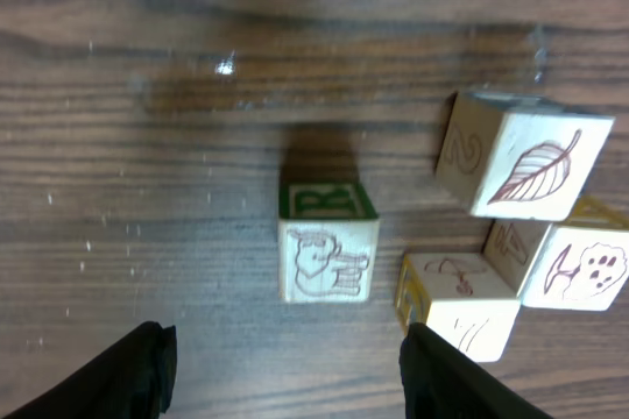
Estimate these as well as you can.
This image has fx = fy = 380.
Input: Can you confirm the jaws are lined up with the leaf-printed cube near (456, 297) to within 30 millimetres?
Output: no
